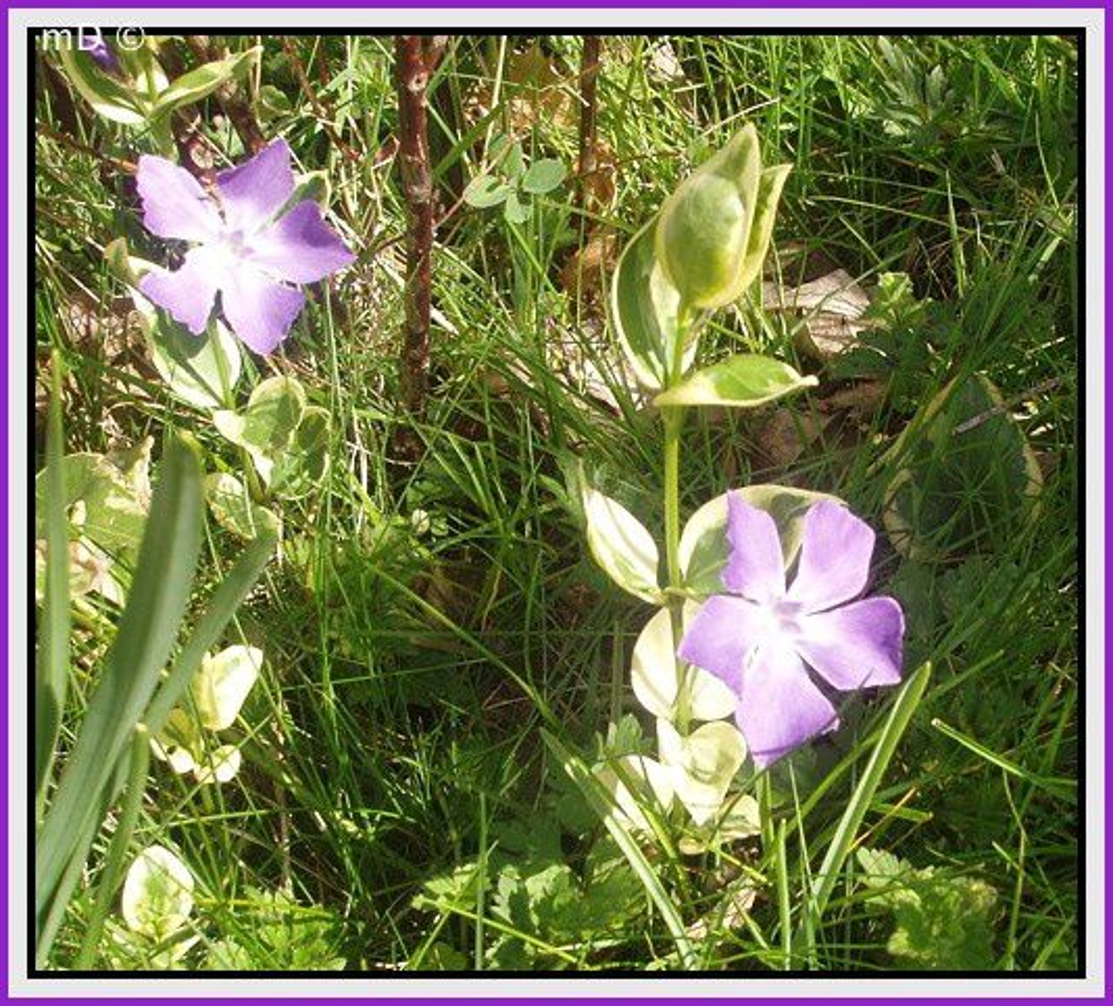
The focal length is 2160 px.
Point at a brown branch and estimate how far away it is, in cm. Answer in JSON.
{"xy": [415, 215], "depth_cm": 49.3}
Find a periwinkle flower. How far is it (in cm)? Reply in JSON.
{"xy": [795, 625], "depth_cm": 44.0}
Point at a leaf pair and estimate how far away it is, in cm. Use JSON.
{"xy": [149, 84], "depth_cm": 49.3}
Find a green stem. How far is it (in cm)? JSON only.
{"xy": [674, 519], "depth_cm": 43.4}
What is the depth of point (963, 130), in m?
0.553
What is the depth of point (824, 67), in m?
0.555
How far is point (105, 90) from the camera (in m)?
0.500
